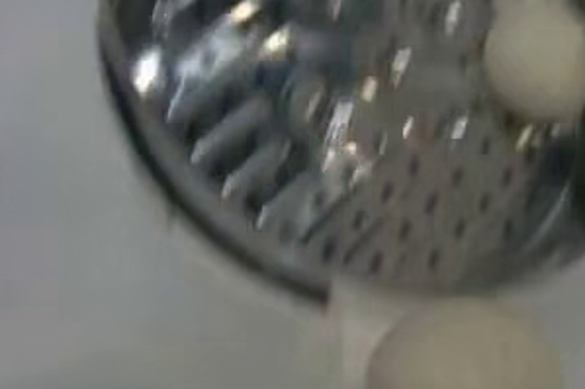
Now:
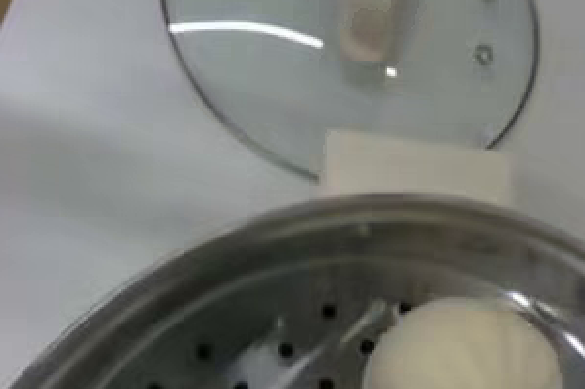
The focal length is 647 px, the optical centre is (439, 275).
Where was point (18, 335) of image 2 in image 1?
out of view
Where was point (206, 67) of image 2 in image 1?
out of view
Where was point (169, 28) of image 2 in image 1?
out of view
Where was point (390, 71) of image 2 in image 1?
out of view
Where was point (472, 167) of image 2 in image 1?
out of view
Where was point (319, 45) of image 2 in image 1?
out of view
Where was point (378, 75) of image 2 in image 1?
out of view
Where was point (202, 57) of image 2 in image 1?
out of view
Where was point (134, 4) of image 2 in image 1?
out of view
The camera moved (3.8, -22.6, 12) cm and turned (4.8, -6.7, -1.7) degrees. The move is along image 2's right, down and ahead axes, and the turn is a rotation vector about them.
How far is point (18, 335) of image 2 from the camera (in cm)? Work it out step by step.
Same point in image 1: out of view, so can't triangulate
Depth ≈ 38.0 cm
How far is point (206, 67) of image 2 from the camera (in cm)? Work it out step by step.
Same point in image 1: out of view, so can't triangulate
Depth ≈ 44.5 cm
